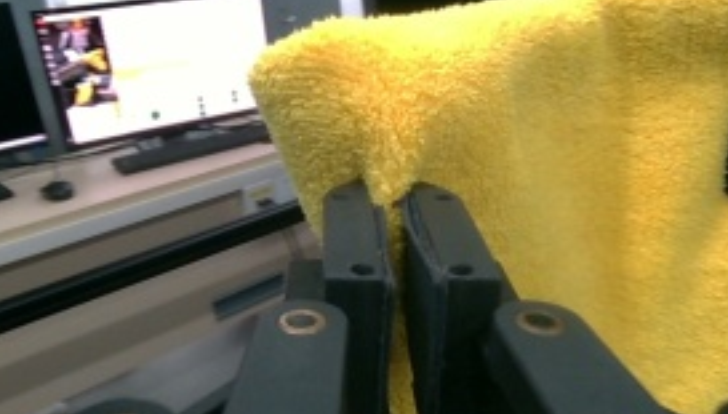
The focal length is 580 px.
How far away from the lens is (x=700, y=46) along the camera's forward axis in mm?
156

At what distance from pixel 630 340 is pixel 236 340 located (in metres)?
1.94

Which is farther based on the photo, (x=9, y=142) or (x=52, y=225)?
(x=9, y=142)

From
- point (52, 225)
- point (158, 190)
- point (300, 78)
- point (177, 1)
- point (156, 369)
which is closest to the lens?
point (300, 78)

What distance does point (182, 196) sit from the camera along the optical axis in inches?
50.34

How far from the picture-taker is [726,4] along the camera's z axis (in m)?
0.15

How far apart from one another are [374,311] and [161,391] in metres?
1.87

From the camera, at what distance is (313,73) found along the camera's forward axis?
0.323 ft

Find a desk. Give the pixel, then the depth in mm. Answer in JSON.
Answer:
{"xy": [14, 225], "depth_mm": 1114}

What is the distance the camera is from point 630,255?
16.2 cm

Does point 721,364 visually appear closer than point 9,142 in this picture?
Yes

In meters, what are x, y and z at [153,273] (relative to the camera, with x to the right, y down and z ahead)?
(-0.357, 0.113, 0.959)

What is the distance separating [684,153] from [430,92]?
0.09 metres

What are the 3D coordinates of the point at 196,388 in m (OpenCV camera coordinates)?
(-0.521, 0.559, 1.761)

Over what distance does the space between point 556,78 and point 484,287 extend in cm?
9.0

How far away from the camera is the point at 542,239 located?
143 millimetres

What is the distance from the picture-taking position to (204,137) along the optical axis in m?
1.59

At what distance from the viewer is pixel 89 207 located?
1.19 metres

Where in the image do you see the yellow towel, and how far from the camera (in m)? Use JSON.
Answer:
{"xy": [588, 169], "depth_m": 0.156}
